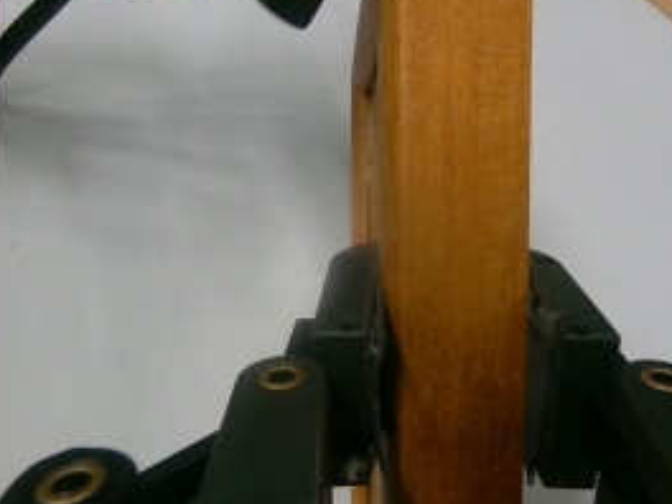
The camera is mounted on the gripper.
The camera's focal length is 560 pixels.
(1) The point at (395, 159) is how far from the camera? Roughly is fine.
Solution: about 0.08 m
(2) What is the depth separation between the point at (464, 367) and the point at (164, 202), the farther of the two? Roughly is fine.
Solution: about 0.23 m
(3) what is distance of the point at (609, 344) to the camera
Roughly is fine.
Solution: about 0.07 m
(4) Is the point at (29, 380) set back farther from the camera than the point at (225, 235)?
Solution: no
